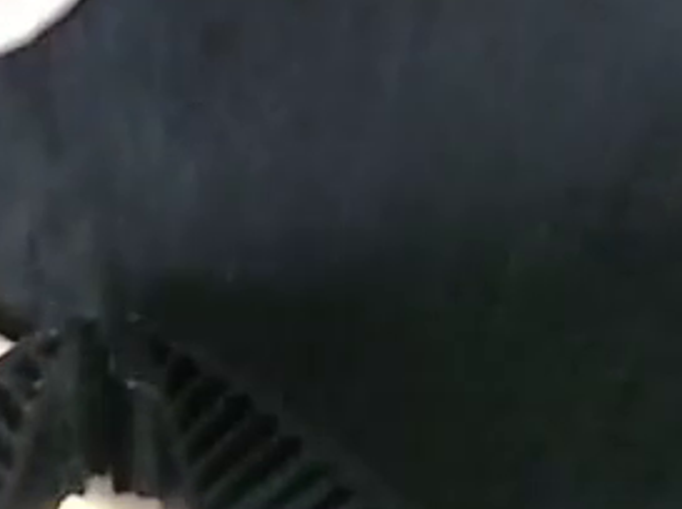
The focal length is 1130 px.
What distance is the spot at (448, 193) from the camera at?
1. 277 mm
2. 135 mm
Answer:
2
How far is the spot at (630, 128) from where the picture was taken?
1. 323 mm
2. 208 mm
3. 134 mm
Answer:
3
Find the depth of the spot at (33, 330).
1. 72 mm
2. 140 mm
Answer:
2
Guess how far the spot at (680, 360) is from the lens.
1. 196 mm
2. 138 mm
Answer:
2
Camera-to-spot at (573, 475) range?
1. 269 mm
2. 141 mm
Answer:
2
Determine the distance from the spot at (558, 445) to the spot at (33, 330).
1. 65 mm
2. 35 mm
3. 233 mm
4. 123 mm
Answer:
1
Report the depth value at the spot at (580, 308).
1. 137 mm
2. 30 mm
3. 50 mm
4. 83 mm
Answer:
1
